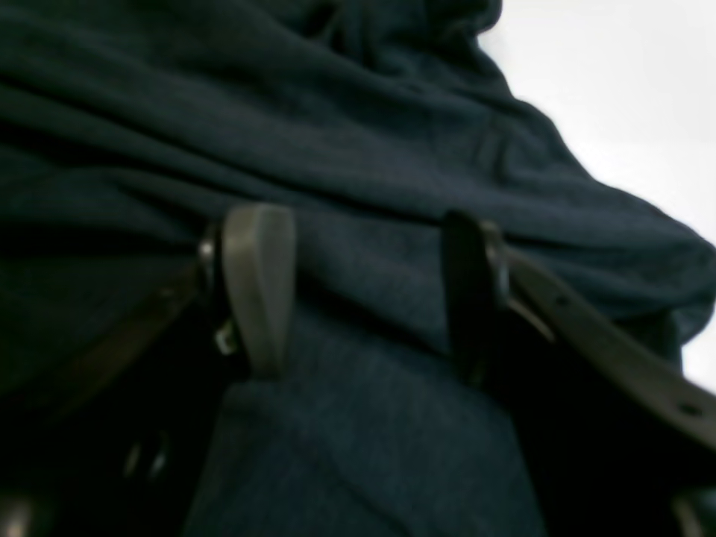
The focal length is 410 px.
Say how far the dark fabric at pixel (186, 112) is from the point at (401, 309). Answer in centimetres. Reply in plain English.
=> It's about 11.8 cm.
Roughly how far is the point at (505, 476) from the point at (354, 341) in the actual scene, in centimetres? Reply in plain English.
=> Looks like 8.5 cm.
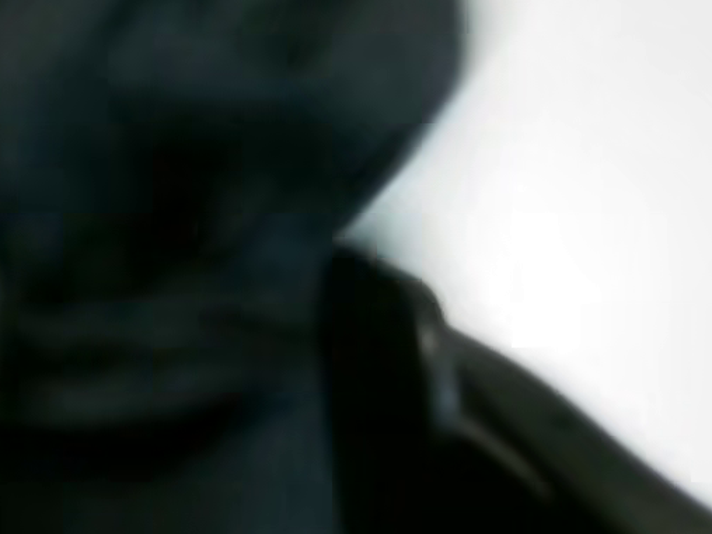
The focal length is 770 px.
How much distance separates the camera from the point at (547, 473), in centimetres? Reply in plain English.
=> Approximately 7.3 cm.
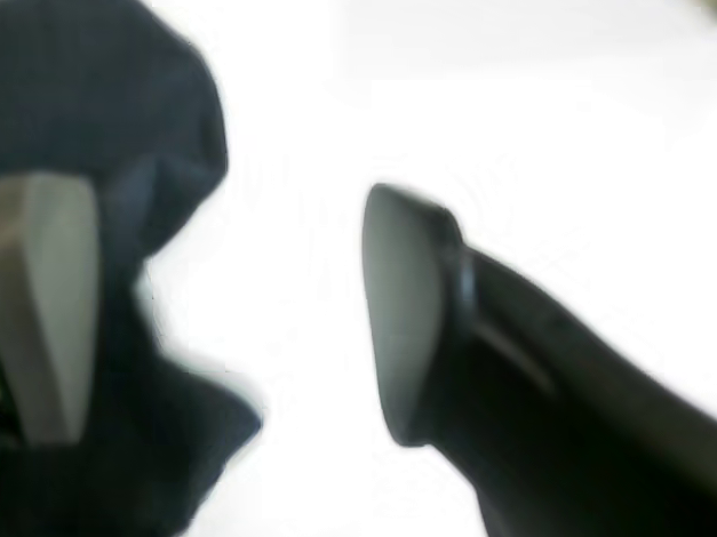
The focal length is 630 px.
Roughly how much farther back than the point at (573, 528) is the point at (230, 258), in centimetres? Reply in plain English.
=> Roughly 11.5 cm.
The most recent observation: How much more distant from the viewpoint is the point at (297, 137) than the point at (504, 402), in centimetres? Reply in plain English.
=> The gap is 12.3 cm.
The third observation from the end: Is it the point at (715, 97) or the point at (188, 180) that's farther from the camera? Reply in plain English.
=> The point at (715, 97) is the more distant one.
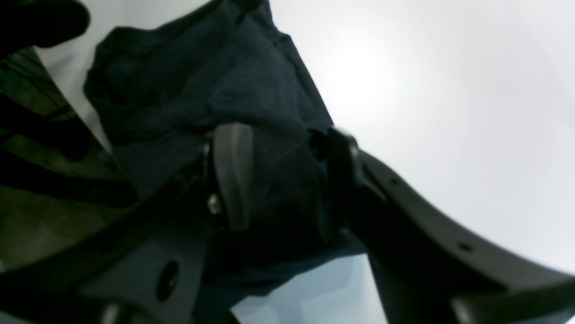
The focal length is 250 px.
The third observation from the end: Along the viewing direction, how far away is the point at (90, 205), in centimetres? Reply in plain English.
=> Depth: 11.8 cm.
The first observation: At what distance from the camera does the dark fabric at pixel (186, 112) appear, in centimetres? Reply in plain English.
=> The depth is 16.7 cm.
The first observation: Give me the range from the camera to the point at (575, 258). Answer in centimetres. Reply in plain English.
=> I'd estimate 17.0 cm.
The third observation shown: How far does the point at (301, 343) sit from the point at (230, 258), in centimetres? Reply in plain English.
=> Around 3.4 cm.
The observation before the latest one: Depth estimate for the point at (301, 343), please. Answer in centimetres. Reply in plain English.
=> Maybe 19.2 cm.
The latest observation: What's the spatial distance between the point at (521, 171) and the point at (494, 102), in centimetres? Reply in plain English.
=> That's roughly 5.5 cm.
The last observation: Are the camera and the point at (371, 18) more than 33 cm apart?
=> no
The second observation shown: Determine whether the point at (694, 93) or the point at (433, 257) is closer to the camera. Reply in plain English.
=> The point at (433, 257) is closest.
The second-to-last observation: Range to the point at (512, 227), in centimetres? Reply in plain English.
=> 23.3 cm, roughly.
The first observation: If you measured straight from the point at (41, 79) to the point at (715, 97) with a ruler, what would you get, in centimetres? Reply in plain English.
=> Estimated: 33.9 cm.
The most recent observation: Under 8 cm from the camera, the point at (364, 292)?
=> no
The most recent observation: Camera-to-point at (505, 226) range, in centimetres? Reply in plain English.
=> 16.9 cm.
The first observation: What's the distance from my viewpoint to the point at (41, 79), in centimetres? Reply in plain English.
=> Looks like 16.2 cm.
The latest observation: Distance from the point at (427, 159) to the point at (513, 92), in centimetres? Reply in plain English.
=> 8.7 cm or so.
